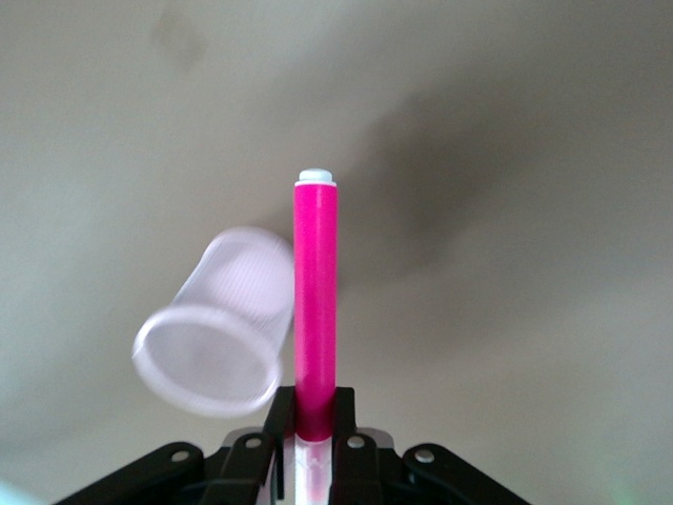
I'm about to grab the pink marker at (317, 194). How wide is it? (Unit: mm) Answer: I'd estimate 13 mm.
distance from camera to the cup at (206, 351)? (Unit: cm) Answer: Depth: 29.8 cm.
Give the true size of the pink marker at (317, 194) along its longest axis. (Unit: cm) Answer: Probably 9.4 cm.
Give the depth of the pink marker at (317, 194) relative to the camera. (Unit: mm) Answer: 128 mm.
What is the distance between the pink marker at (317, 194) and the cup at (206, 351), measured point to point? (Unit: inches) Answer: My estimate is 8.3 in.
